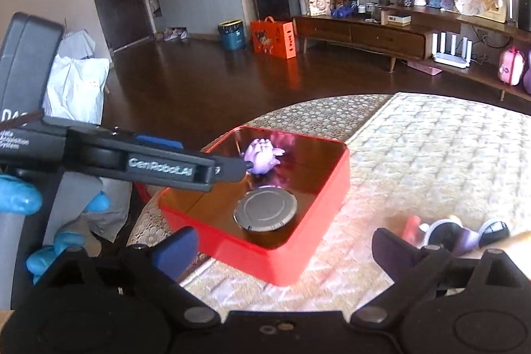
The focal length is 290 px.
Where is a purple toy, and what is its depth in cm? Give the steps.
Position in the image: (260, 152)
Edges: (251, 173), (271, 143)
Span in the image = sqrt((271 - 251)**2 + (173 - 143)**2) = 36 px
Physical span ~ 5.0 cm
Distance from the camera = focal length * physical span / span in the image = 290 * 5.0 / 36 = 40.3 cm
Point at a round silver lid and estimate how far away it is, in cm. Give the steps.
Position in the image: (267, 209)
Edges: (235, 209), (296, 209)
Span in the image = 296 - 235 = 61 px
Physical span ~ 7.3 cm
Distance from the camera = focal length * physical span / span in the image = 290 * 7.3 / 61 = 34.7 cm
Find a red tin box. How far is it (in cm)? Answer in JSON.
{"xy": [313, 170], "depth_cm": 41.1}
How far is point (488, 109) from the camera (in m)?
0.493
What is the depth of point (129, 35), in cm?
434.9
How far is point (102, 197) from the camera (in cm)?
17.5
